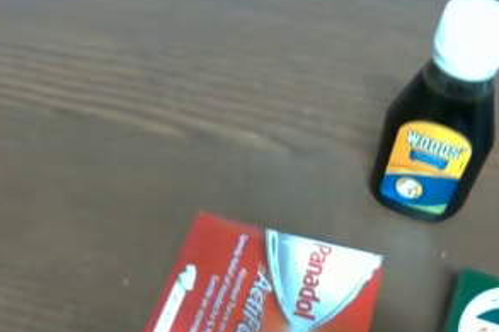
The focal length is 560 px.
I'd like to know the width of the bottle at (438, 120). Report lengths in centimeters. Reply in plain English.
The bottle at (438, 120) measures 4.3cm across.
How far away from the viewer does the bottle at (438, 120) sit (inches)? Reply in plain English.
Seen from the camera, the bottle at (438, 120) lies at a depth of 9.7in.
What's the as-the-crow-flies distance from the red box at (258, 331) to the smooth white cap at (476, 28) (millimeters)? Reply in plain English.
The red box at (258, 331) and the smooth white cap at (476, 28) sit about 148mm from each other.
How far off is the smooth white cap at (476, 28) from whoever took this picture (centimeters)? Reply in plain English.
The smooth white cap at (476, 28) lies at roughly 21.9cm from the camera.
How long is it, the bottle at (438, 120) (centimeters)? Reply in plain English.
Based on the photo, the length of the bottle at (438, 120) is estimated at 11.0cm.
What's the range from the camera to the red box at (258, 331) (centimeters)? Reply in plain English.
From the lens, the red box at (258, 331) is about 21.8cm away.
